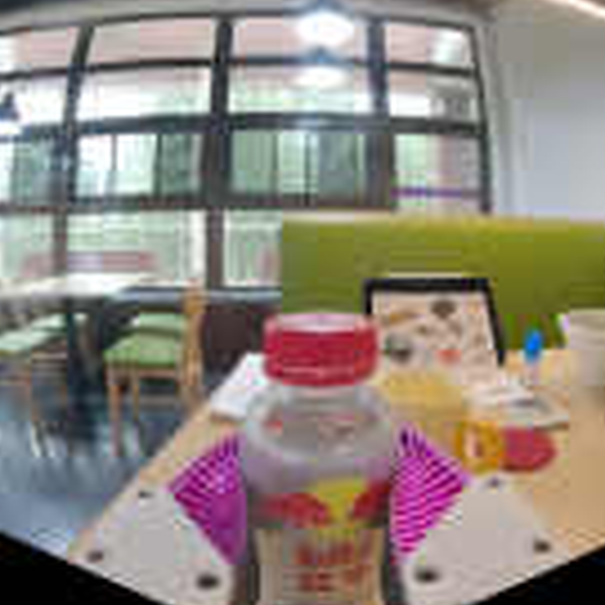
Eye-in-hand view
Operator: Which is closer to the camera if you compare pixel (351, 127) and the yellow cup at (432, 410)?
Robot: yellow cup at (432, 410)
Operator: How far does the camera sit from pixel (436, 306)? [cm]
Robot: 67.4
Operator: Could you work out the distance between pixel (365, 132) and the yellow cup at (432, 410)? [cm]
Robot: 303.4
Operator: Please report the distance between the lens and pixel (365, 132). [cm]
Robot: 292.7
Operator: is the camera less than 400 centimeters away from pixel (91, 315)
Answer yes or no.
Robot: Yes
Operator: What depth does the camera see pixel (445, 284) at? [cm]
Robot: 69.3
